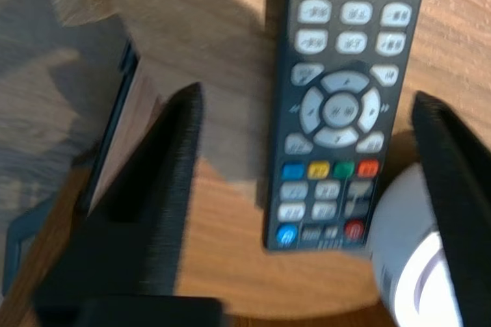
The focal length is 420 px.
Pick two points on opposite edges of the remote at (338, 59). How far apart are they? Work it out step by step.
Physical size ≈ 4.7 cm
Edges: (278, 52), (405, 67)
Size in pixels = √((405 - 278)² + (67 - 52)²) = 128 px
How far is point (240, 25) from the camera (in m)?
0.16
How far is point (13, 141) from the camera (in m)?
0.76
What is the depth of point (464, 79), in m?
0.18
